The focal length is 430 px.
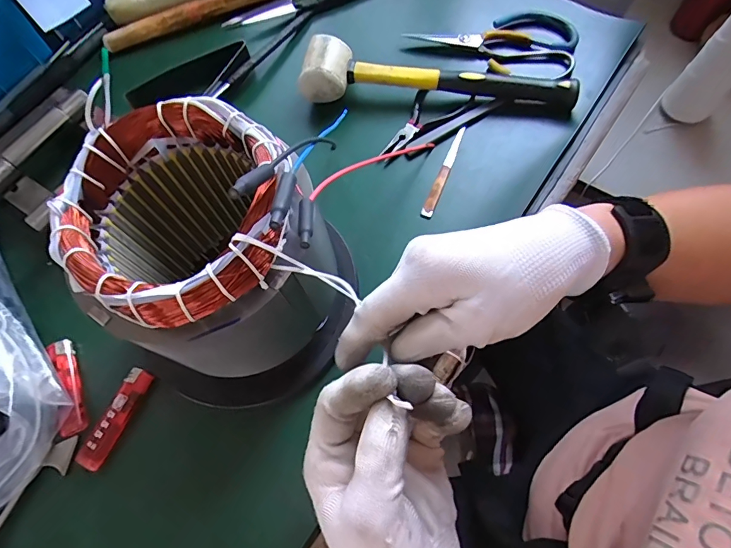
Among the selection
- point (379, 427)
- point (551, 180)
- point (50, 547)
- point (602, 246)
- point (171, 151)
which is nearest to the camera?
point (379, 427)

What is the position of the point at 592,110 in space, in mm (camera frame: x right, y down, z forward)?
(244, -175, 466)

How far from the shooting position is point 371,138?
494 millimetres

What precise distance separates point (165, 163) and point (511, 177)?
33.4cm

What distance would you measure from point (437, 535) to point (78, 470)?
0.306 m

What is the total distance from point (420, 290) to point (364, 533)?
0.109 metres

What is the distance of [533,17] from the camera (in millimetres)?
517

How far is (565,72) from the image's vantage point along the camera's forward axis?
1.576 ft

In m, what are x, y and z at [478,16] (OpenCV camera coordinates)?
(0.152, -0.346, 0.582)

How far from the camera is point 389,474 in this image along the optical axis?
19.0 centimetres

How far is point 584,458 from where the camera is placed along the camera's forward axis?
0.393m

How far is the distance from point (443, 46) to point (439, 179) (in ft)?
0.592

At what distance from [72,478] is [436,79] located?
494 mm

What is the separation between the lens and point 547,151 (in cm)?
46.2

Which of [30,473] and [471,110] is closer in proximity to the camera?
[30,473]

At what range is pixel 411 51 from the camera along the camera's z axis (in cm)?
51.3

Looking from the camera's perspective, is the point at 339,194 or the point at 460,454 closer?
the point at 339,194

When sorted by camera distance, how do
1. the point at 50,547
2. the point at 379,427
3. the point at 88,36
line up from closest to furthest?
the point at 379,427 < the point at 50,547 < the point at 88,36

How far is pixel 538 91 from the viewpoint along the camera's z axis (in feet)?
1.464

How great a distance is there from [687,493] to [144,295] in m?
0.290

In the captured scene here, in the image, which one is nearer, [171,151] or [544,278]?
[544,278]

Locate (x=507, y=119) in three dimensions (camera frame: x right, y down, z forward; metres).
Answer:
(0.155, -0.168, 0.471)

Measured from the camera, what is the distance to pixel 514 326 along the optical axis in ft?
0.677
